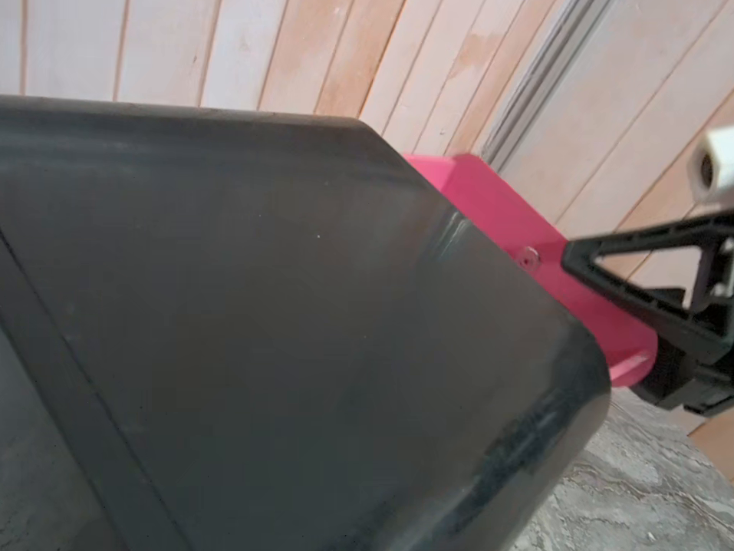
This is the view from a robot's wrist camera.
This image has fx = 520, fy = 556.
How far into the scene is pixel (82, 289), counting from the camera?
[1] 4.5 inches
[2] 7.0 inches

[1] 4.5 inches

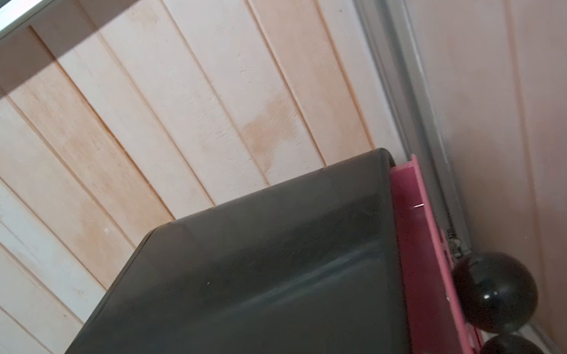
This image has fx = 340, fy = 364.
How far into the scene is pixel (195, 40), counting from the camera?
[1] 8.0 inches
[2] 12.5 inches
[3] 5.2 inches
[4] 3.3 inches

[2] 12.5 inches

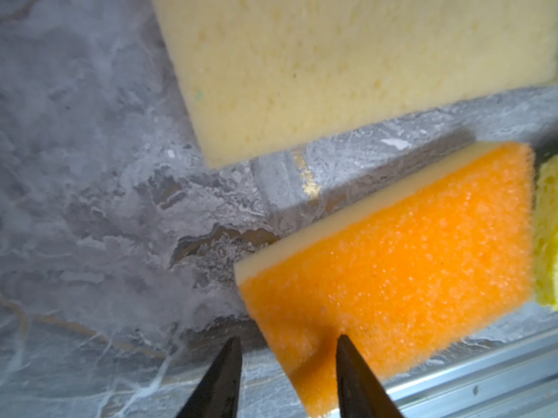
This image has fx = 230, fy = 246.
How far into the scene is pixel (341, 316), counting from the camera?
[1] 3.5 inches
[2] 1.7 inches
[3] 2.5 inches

[1] 3.5 inches

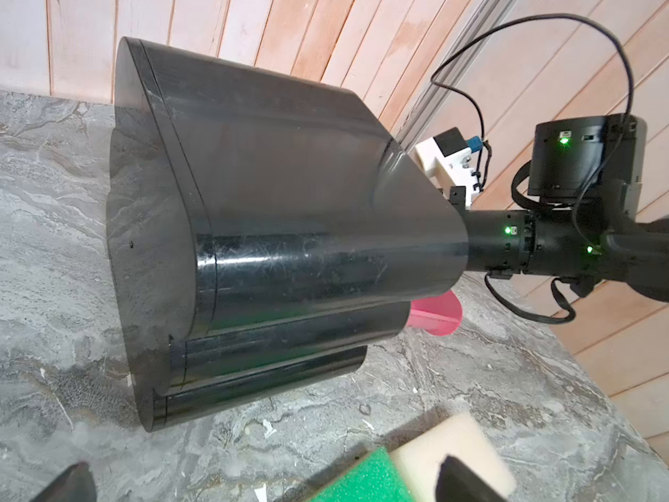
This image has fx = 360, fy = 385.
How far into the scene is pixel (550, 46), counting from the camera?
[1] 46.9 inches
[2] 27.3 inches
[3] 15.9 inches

[2] 27.3 inches

